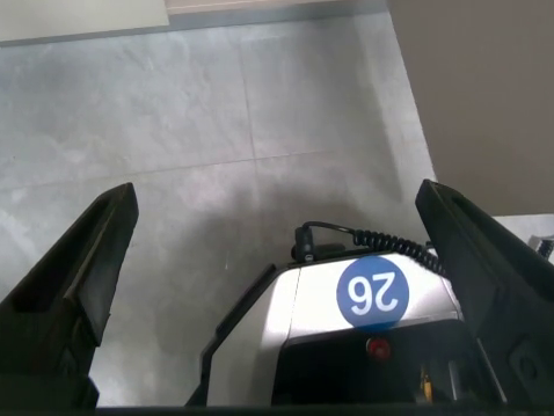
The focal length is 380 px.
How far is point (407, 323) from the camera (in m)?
0.477
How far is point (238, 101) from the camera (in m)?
0.734
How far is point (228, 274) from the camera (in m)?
0.728
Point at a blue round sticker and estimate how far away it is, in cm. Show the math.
Location: (372, 284)
Edges: (372, 256), (372, 329)
Span in the image = 329 - 256 = 73 px
True span: about 9.1 cm
Distance = focal length * true span / span in the image = 380 * 9.1 / 73 = 47.4 cm
